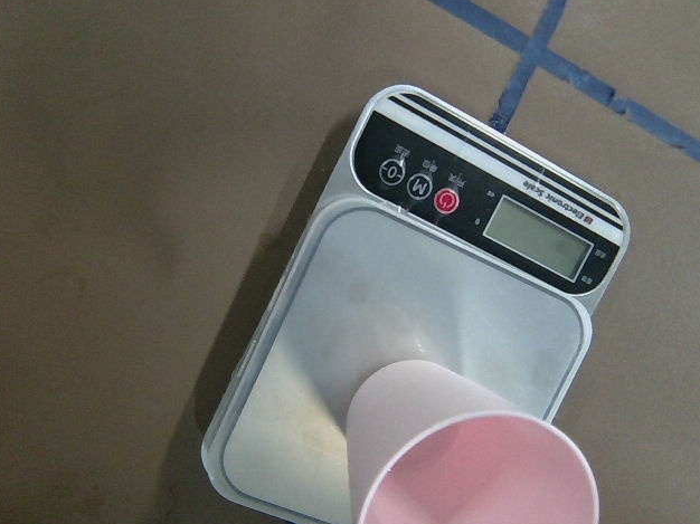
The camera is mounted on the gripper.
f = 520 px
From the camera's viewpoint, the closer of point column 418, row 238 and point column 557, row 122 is point column 418, row 238.
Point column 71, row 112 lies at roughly 23.2 centimeters from the camera.
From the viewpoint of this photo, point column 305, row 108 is 24.6 centimeters away.
